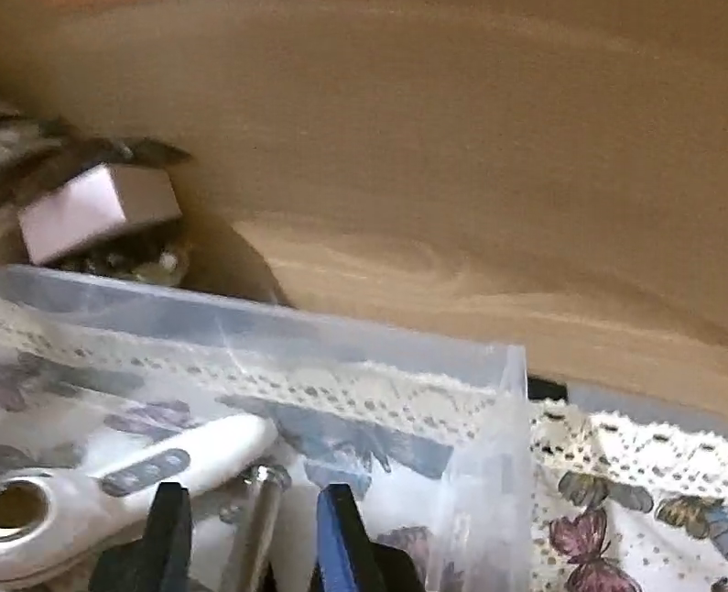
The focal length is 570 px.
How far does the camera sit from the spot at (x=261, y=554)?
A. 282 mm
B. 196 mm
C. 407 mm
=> B
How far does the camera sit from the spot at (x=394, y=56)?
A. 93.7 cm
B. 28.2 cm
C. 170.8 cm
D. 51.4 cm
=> B
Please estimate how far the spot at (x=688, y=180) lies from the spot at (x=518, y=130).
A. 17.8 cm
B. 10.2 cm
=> B
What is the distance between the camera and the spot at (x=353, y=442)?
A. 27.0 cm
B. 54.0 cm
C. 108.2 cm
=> A
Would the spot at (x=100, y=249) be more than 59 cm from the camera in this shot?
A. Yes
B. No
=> B
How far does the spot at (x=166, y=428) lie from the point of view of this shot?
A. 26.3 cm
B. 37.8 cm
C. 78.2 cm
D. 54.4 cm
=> A
